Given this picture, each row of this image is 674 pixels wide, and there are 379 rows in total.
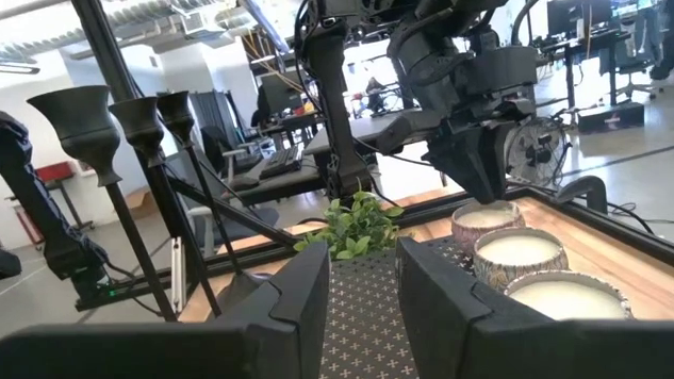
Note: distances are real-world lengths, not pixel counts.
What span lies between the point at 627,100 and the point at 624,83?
0.877 feet

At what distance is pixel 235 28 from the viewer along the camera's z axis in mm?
5069

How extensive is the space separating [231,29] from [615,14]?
472.7cm

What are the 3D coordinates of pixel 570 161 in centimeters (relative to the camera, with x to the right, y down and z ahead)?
(219.6, -26.6, 325.8)

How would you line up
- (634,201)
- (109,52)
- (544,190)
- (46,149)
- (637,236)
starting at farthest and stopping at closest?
(46,149) > (634,201) > (544,190) > (109,52) > (637,236)

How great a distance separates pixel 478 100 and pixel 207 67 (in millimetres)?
5517

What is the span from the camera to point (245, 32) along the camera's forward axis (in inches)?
202.88

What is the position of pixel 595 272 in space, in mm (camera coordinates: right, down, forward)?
(344, 110, 459)

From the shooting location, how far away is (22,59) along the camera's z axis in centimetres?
418.7

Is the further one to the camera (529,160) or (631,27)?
(631,27)

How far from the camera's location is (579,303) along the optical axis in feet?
0.631

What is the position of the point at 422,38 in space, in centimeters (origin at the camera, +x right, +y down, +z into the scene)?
(8.5, -15.1, 34.6)

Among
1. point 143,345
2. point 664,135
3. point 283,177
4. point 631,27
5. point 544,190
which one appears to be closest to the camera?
point 143,345

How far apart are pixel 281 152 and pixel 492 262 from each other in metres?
1.478

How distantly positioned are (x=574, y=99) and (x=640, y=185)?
5.781 ft

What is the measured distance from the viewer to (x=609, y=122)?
3.653m

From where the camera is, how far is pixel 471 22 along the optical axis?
310 mm

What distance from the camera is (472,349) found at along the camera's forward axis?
0.061m

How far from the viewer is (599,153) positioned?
322.3cm

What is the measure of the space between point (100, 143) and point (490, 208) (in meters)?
0.312

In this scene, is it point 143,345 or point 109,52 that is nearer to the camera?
point 143,345

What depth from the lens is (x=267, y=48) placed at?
5229 mm

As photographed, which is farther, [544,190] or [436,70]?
[544,190]
